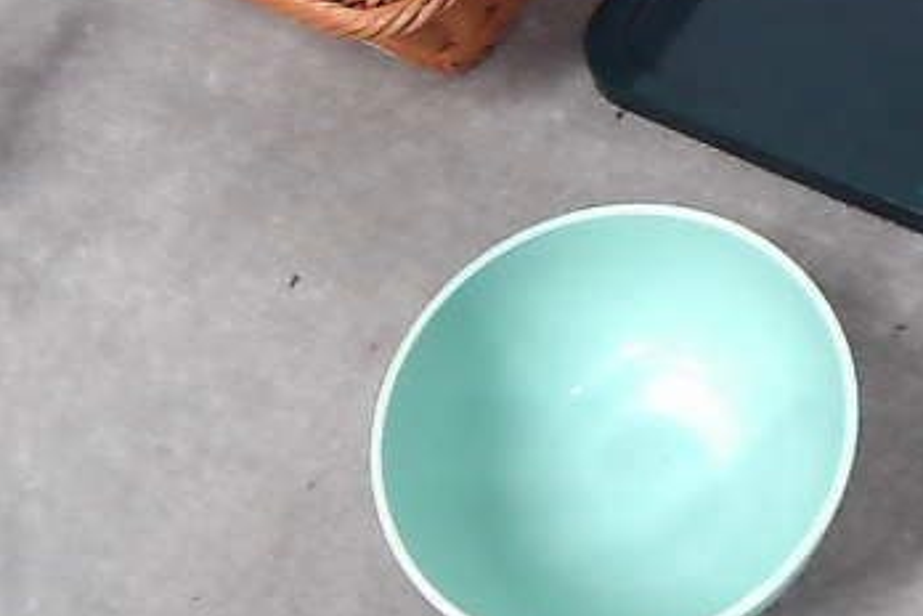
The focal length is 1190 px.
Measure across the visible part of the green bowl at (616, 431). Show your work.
Real size ≈ 11.7 cm
Edge pixels: (372, 434), (855, 434)
Apparent size = 855 - 372 = 483 px
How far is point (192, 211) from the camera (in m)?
0.439
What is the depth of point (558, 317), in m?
0.330
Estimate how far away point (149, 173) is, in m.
0.453
